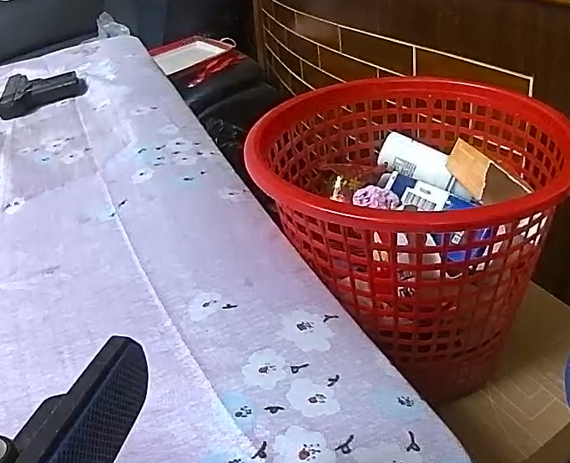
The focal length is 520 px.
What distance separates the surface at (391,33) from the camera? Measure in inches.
Maybe 29 inches.

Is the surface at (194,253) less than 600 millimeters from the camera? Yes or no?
yes

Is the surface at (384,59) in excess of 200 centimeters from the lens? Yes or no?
no

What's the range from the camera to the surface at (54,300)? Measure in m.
About 0.27 meters from the camera.

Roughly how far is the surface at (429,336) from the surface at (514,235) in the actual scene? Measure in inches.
Just about 3 inches.

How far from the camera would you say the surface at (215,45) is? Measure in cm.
Approximately 134 centimeters.

